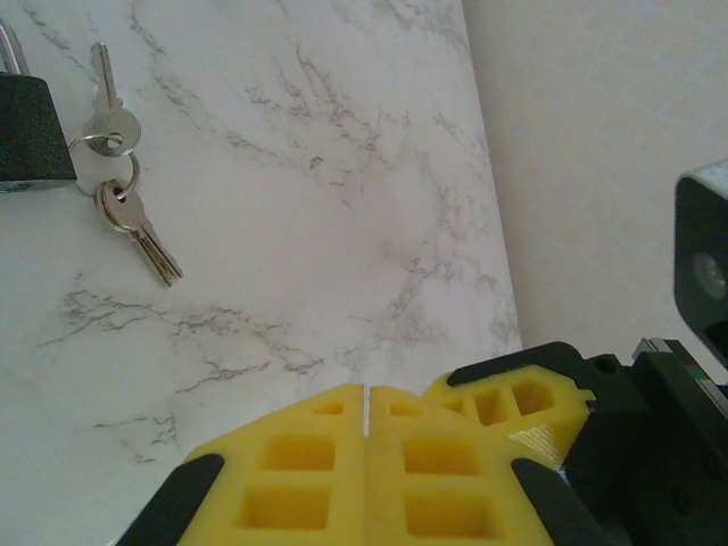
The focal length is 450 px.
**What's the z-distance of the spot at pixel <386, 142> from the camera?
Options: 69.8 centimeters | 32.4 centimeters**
32.4 centimeters

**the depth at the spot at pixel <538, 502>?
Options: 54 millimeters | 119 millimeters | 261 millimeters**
54 millimeters

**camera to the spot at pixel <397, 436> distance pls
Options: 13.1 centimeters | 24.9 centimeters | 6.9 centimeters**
6.9 centimeters

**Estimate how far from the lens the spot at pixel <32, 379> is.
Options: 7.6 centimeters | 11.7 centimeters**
11.7 centimeters

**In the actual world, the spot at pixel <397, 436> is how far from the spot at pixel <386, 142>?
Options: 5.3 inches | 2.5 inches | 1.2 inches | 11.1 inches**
11.1 inches

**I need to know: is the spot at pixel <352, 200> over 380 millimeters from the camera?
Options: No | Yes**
No

